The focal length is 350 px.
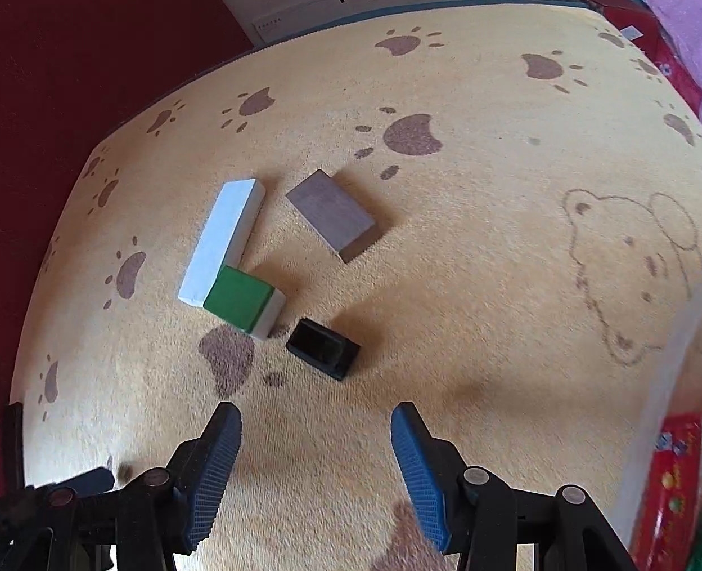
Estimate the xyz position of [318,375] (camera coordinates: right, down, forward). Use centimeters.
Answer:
(-1.6, 4.5, 16.8)

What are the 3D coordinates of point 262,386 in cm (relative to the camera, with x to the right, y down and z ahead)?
(-4.7, 5.3, 17.5)

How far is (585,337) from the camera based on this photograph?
13.6 cm

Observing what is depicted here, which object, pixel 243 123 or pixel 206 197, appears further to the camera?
pixel 243 123

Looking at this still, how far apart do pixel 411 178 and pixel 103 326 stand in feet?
0.880

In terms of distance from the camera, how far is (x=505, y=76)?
0.708ft

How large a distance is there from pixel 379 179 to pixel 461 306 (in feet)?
0.307

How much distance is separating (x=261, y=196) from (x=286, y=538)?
0.209 metres

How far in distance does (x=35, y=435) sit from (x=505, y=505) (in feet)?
1.385

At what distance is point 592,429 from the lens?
0.119 meters

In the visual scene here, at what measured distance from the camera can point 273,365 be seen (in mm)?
178

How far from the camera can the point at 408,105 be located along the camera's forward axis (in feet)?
0.745

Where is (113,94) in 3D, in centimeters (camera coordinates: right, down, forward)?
(-48.1, -42.3, 52.3)

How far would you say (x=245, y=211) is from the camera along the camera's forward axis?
213mm

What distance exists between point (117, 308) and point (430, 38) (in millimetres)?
370

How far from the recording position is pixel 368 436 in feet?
0.489

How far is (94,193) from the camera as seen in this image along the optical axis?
357 mm

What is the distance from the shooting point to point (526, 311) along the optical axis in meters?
0.150

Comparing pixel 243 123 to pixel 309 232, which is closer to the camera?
pixel 309 232

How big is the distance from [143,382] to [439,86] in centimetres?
30.5

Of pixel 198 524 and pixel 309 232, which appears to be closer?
pixel 198 524

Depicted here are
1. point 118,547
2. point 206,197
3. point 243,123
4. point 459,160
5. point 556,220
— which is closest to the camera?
point 118,547

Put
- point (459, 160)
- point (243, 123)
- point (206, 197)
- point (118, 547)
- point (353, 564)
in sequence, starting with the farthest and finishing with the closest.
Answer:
point (243, 123), point (206, 197), point (459, 160), point (353, 564), point (118, 547)
